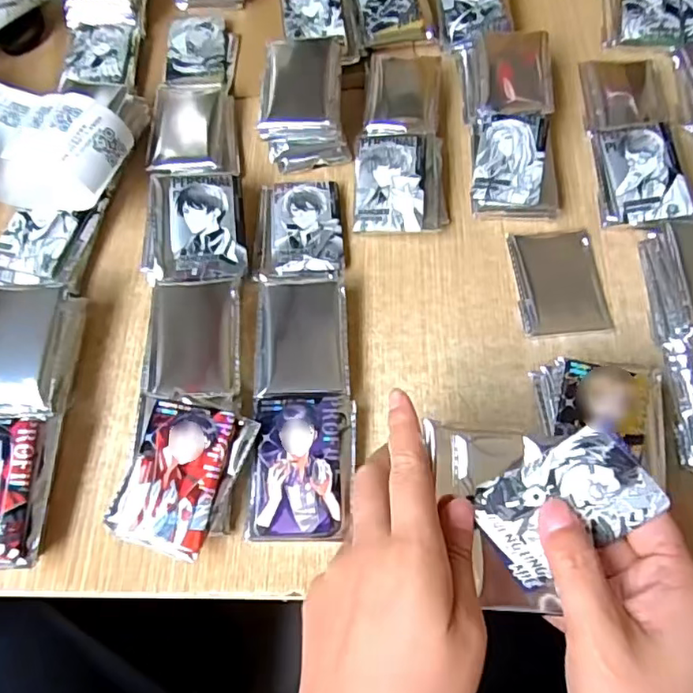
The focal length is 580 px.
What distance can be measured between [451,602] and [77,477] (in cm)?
24.6

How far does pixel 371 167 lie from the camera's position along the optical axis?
17.98 inches

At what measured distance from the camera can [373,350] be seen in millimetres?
415

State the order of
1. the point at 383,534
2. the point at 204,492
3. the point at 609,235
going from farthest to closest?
the point at 609,235 > the point at 204,492 > the point at 383,534

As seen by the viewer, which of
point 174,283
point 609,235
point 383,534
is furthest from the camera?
point 609,235

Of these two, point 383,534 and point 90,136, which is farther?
point 90,136

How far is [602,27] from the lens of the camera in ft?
1.84

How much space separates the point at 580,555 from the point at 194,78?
48.2 centimetres

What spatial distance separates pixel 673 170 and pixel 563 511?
306 millimetres

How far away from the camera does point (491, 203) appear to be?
0.45 m

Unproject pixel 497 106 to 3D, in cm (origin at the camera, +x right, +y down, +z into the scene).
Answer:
(12.5, -19.8, 47.8)

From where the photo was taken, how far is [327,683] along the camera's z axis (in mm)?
259

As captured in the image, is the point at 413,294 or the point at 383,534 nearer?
the point at 383,534

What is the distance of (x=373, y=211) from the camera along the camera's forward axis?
0.44m

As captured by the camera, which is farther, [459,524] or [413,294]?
[413,294]

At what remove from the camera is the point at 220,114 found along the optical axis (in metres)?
0.49

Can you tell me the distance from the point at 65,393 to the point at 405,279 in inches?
9.97

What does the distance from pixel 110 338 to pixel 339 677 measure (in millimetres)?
273

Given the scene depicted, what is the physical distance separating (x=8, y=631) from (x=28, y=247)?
296mm

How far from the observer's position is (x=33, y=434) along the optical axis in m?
0.35

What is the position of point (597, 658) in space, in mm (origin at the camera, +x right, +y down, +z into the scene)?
(105, 131, 244)

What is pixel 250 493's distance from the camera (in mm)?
361

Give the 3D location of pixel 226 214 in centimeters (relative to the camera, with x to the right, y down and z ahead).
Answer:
(-8.9, -9.9, 43.2)
